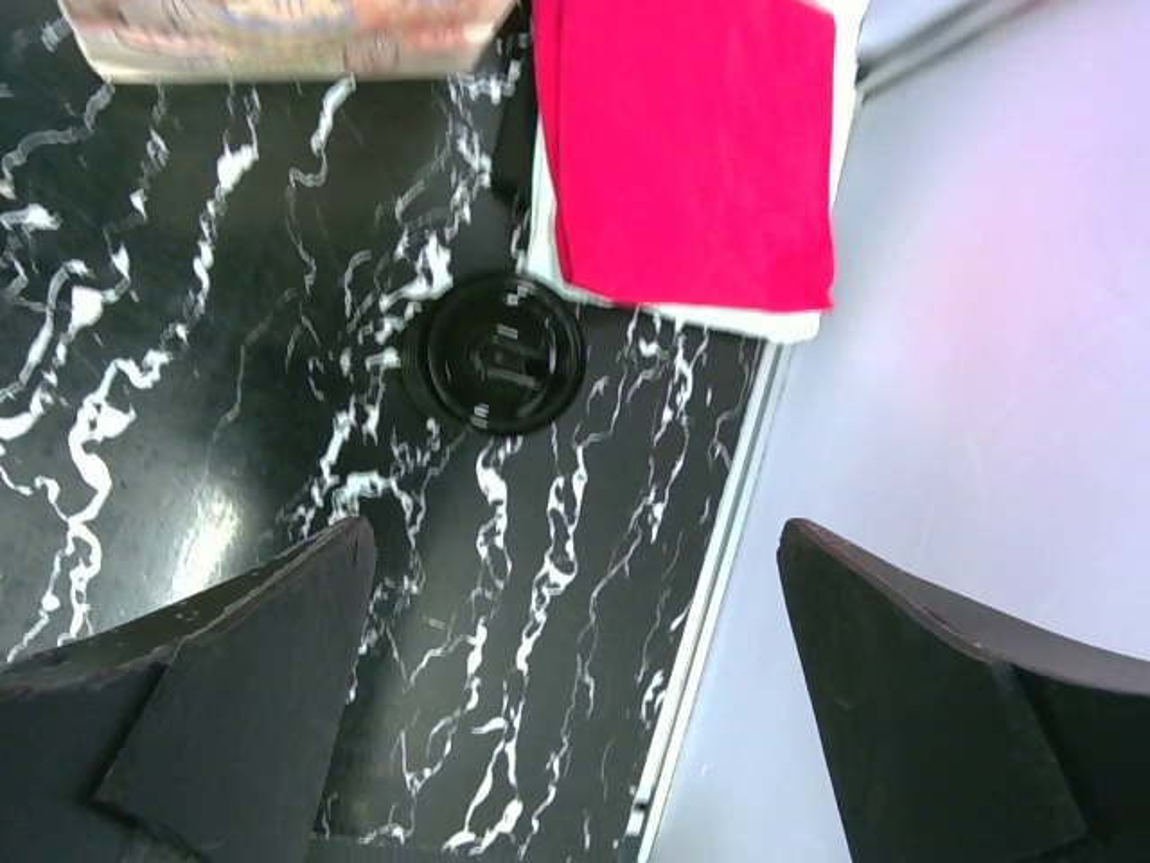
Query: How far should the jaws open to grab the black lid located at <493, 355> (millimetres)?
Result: Roughly 82 millimetres
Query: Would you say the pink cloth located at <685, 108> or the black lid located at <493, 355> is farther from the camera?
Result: The pink cloth
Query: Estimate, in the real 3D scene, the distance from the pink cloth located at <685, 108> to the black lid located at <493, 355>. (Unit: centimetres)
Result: Roughly 21.7 centimetres
